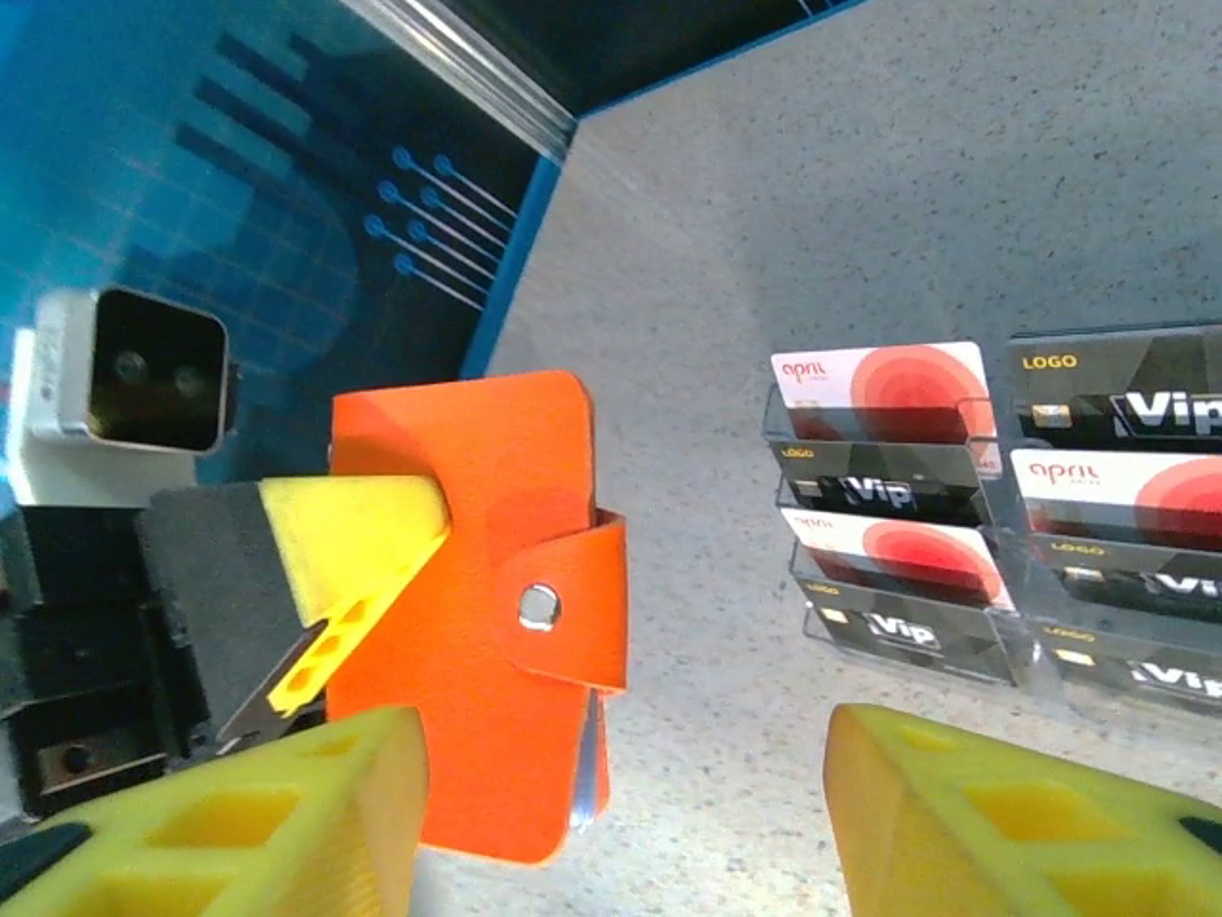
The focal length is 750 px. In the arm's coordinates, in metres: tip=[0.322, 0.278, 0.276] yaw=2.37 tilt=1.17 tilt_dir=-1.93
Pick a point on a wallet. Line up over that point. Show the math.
Wallet: at (503, 640)
Where the gripper would land: (1156, 850)
Gap right in the image: about -0.059 m
Gap up in the image: about 0.032 m
Image right, in the arm's axes = (cos(yaw), sin(yaw)) = (cos(2.37), sin(2.37)) = (-0.717, 0.697)
Image up, in the arm's axes = (-sin(yaw), cos(yaw)) = (-0.697, -0.717)
Move = gap right * image right + gap up * image up = -0.059 * (-0.717, 0.697) + 0.032 * (-0.697, -0.717) = (0.020, -0.064) m
New position = tip + move = (0.322, 0.278) + (0.020, -0.064) = (0.342, 0.214) m
Distance to move = sqrt(0.020^2 + (-0.064)^2) = 0.067 m
Lined up before moving (within 0.02 m)? 0.067 >= 0.02, so no
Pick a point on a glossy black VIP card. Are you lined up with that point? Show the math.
Glossy black VIP card: at (1138, 386)
Where the gripper would land: (1156, 850)
Gap right in the image: about 0.055 m, after correcting for the viewing angle (in raw pixels, the point is left of the landing spot)
Gap up in the image: about 0.112 m
Image right, in the arm's axes = (cos(yaw), sin(yaw)) = (cos(2.37), sin(2.37)) = (-0.717, 0.697)
Image up, in the arm's axes = (-sin(yaw), cos(yaw)) = (-0.697, -0.717)
Move = gap right * image right + gap up * image up = 0.055 * (-0.717, 0.697) + 0.112 * (-0.697, -0.717) = (-0.117, -0.042) m
New position = tip + move = (0.322, 0.278) + (-0.117, -0.042) = (0.205, 0.236) m
Distance to move = sqrt((-0.117)^2 + (-0.042)^2) = 0.124 m
Lined up (within 0.02 m)? 0.124 >= 0.02, so no
